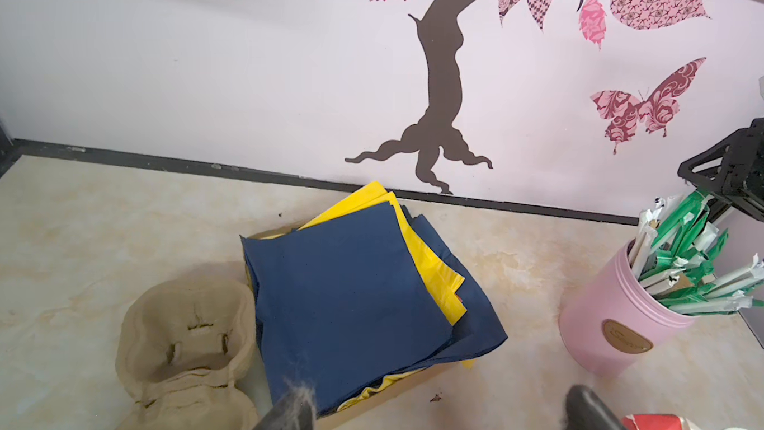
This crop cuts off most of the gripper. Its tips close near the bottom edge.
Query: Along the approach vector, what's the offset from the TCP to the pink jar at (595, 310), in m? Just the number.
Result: 0.296
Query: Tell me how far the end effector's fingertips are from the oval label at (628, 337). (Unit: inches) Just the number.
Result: 16.9
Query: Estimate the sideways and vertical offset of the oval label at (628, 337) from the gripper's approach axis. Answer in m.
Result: right by 0.232 / down by 0.248
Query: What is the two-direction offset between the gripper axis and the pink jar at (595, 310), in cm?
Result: right by 20.5 / down by 24.0
